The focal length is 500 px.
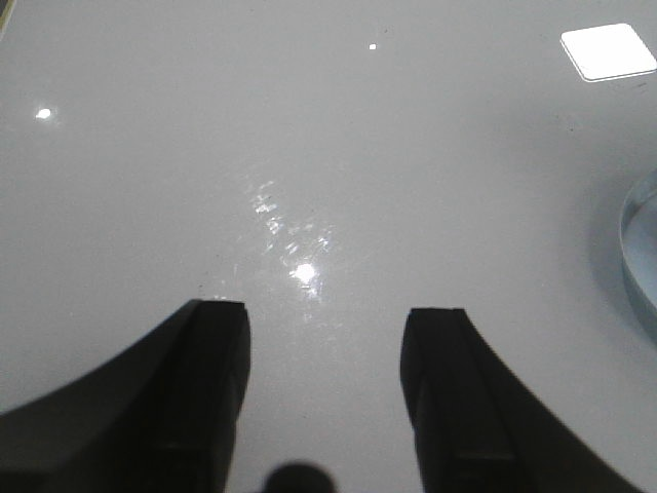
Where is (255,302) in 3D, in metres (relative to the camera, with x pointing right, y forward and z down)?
(-0.058, 0.390, 0.061)

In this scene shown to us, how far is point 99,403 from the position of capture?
0.07m

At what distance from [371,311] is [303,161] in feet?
0.54

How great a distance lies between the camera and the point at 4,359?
1.271 ft

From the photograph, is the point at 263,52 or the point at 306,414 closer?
the point at 306,414

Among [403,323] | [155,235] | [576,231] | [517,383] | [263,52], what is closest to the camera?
[517,383]

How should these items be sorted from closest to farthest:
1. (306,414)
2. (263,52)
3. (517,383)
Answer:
(517,383)
(306,414)
(263,52)

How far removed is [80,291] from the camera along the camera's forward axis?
16.33 inches

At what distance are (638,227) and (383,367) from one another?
222mm

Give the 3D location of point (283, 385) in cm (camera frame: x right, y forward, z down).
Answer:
(-3.2, 35.0, 11.2)

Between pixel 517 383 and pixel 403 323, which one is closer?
pixel 517 383

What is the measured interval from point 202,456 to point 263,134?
1.444 feet

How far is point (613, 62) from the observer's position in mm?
496

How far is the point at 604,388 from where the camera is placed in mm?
326

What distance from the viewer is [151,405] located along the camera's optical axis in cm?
8.0

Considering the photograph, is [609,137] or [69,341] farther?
[609,137]

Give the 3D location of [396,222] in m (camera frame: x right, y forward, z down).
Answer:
(0.056, 0.418, -0.001)

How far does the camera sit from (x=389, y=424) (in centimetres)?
32.8

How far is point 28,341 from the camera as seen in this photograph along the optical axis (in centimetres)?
39.4

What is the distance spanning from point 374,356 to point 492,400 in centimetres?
27.8

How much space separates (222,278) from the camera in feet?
1.33

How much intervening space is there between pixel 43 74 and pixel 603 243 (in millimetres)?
612
